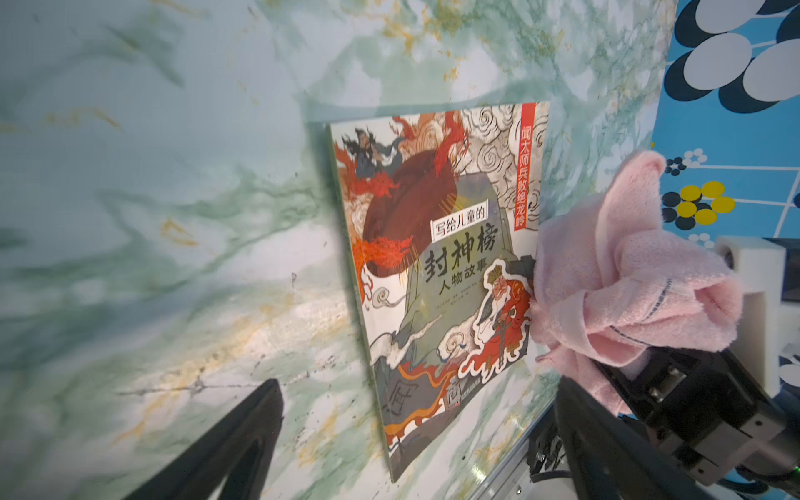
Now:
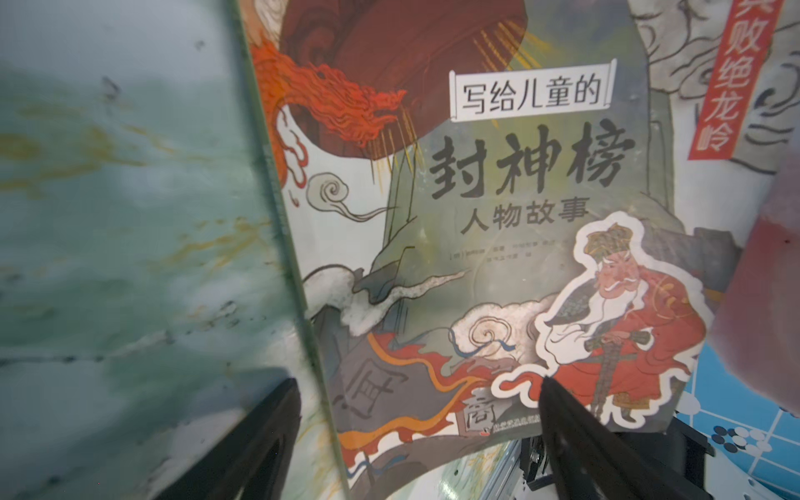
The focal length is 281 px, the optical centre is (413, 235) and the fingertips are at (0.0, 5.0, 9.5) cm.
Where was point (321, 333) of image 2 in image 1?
[377, 372]
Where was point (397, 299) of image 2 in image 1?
[411, 341]
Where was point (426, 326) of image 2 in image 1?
[426, 351]
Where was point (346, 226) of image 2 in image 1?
[388, 311]
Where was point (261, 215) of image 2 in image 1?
[347, 312]
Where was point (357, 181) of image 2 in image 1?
[393, 286]
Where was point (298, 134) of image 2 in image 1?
[369, 275]
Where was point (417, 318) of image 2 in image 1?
[421, 348]
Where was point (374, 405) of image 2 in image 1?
[402, 406]
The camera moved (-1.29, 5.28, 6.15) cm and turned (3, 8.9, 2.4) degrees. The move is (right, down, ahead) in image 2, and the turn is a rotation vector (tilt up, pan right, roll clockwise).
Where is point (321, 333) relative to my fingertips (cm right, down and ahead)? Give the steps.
Match in image 1: (377, 372)
Lens distortion: small, but non-square pixels can throw off triangulation
Depth: about 9.6 cm
Right of the camera: about -3.2 cm
Down from the camera: about 3.1 cm
Offset = (right, down, depth) - fingertips = (-3.2, 3.1, 9.6) - (0.0, 5.0, 9.5) = (-3.2, -1.9, 0.1) cm
Is that point where the fingertips would close? maybe
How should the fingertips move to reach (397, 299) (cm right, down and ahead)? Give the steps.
Match in image 1: (411, 341)
Lens distortion: small, but non-square pixels can throw off triangulation
Depth: about 10.1 cm
Right of the camera = (x - centre x) * depth / focal length = (397 - 413) * 10.1 / 281 = -0.6 cm
Down from the camera = (y - centre y) * depth / focal length = (299 - 235) * 10.1 / 281 = 2.3 cm
Offset = (right, down, depth) - fingertips = (-0.6, 2.3, 10.1) - (0.0, 5.0, 9.5) = (-0.6, -2.7, 0.6) cm
Is that point where the fingertips would close? no
